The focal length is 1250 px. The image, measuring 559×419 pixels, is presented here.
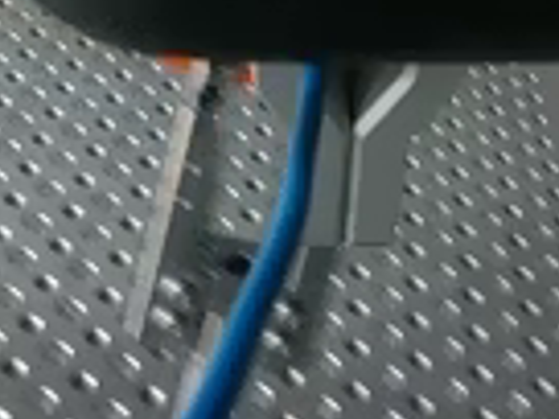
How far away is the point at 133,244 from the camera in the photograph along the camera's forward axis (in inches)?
16.29

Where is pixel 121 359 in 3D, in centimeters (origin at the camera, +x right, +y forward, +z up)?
(-4.7, 36.8, -4.4)

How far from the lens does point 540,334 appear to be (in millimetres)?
420

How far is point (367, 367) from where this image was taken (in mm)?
388

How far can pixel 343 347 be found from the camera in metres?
0.39

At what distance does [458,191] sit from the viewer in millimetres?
485

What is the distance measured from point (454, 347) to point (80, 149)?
5.97 inches

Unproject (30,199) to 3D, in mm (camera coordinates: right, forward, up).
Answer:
(-84, 421, 3)

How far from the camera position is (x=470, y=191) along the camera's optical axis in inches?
19.17

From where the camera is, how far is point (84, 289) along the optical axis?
0.39m

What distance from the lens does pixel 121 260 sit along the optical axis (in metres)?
0.41

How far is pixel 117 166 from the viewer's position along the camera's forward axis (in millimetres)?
450

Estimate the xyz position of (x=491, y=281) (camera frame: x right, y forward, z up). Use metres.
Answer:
(0.074, 0.441, -0.025)

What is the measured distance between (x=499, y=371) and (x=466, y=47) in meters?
0.32
